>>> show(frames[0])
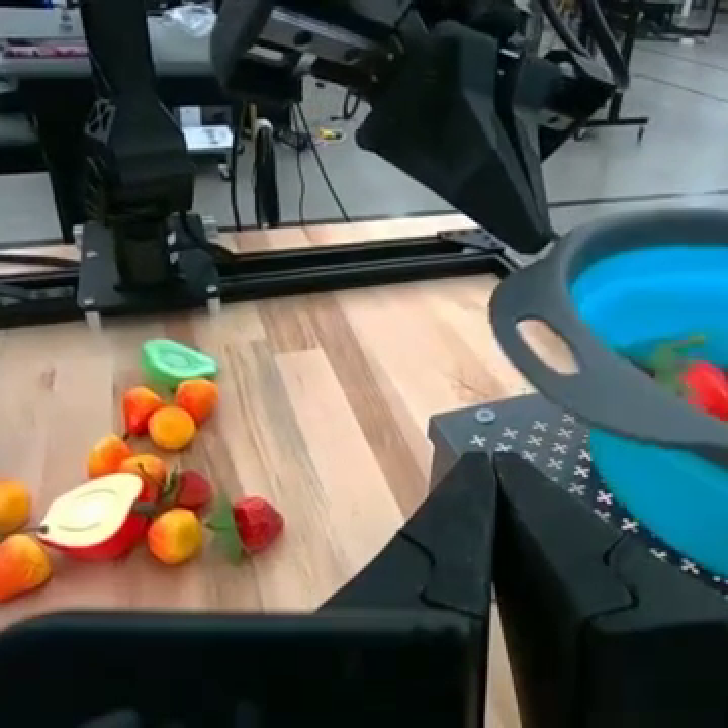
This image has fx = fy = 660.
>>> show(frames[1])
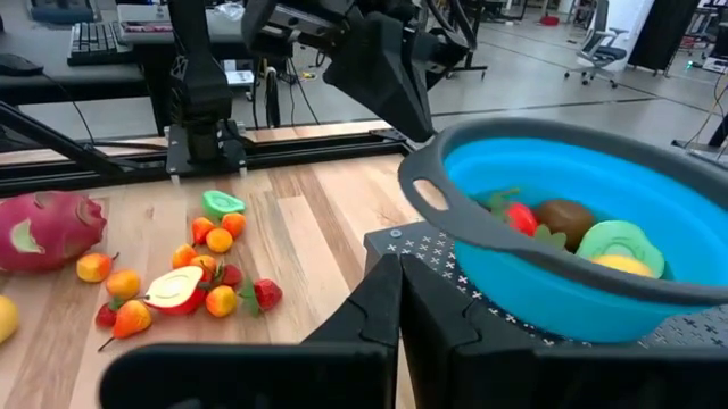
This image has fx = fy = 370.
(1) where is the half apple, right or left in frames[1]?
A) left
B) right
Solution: A
